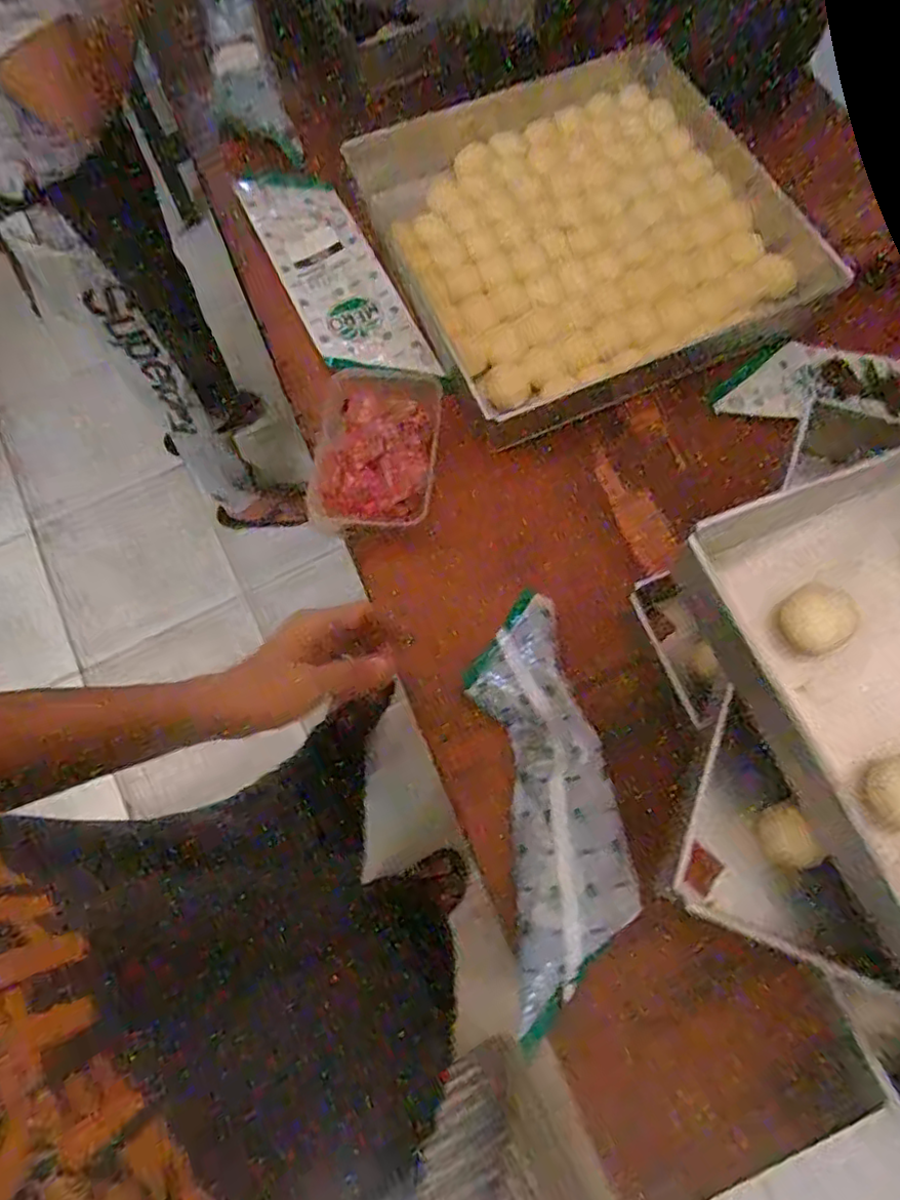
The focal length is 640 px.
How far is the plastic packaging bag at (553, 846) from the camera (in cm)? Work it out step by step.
Edge pixels: (515, 603), (577, 986)
Physical size: about 32.4 cm
Size in the image = sqrt((577 - 515)^2 + (986 - 603)^2) = 388 px
Distance from the camera = focal length * physical size / size in the image = 640 * 32.4 / 388 = 53.4 cm
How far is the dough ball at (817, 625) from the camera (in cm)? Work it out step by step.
Edge pixels: (773, 621), (860, 621)
Physical size: about 6.0 cm
Size in the image = 860 - 773 = 87 px
Distance from the camera = focal length * physical size / size in the image = 640 * 6.0 / 87 = 44.1 cm
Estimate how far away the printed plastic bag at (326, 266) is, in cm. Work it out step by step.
Edge pixels: (235, 182), (443, 379)
Physical size: about 33.4 cm
Size in the image = sqrt((443 - 235)^2 + (379 - 182)^2) = 286 px
Distance from the camera = focal length * physical size / size in the image = 640 * 33.4 / 286 = 74.7 cm
